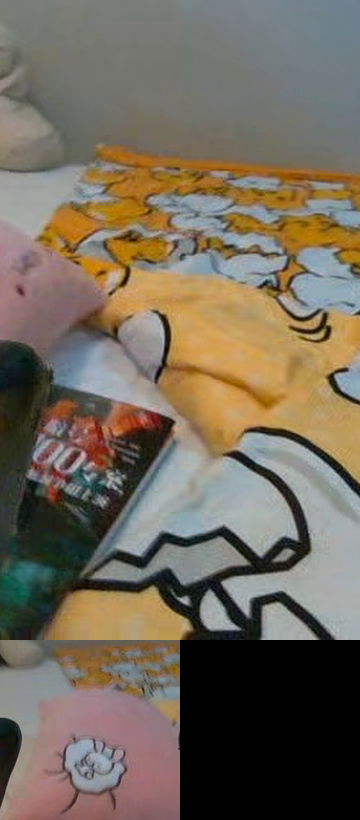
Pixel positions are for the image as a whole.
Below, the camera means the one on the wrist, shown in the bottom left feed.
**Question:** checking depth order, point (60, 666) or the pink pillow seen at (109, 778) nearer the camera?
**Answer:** It looks like the pink pillow seen at (109, 778) is nearer.

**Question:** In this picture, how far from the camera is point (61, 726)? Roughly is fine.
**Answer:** About 37 cm.

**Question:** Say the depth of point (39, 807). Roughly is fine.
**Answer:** I'd estimate 25 cm.

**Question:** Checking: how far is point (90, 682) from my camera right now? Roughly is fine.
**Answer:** Close to 97 cm.

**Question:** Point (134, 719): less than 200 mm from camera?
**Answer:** Nope.

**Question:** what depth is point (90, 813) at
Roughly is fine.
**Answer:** 26 cm.

